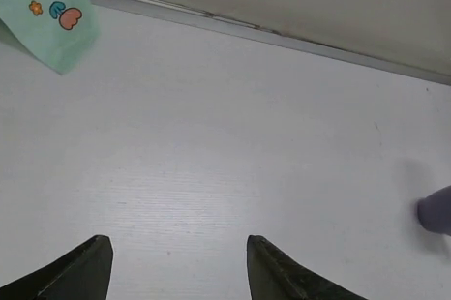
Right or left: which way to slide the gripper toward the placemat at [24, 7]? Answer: left
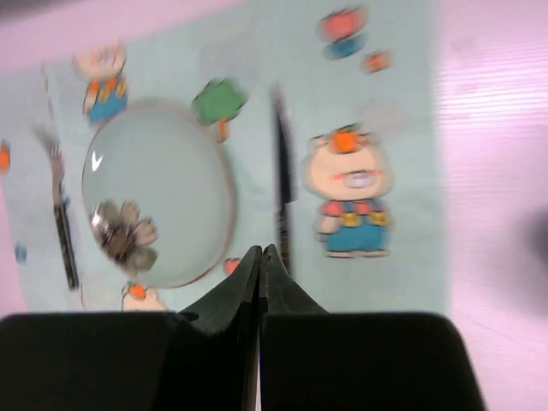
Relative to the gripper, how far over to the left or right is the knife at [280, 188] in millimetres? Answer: right 11 mm
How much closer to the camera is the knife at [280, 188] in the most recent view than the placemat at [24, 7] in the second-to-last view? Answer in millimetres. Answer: 117 mm
